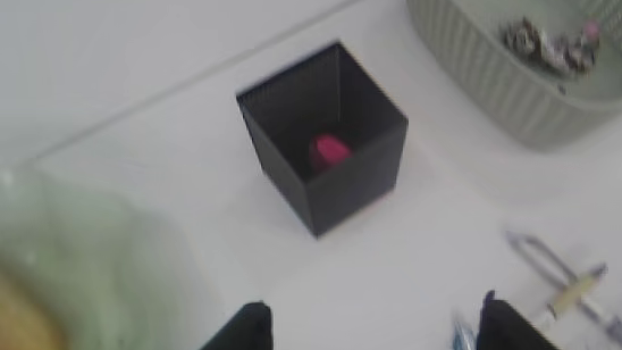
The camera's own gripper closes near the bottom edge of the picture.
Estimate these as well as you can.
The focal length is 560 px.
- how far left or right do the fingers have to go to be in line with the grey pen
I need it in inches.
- 6.4 in to the right.
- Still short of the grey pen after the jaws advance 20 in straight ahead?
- No.
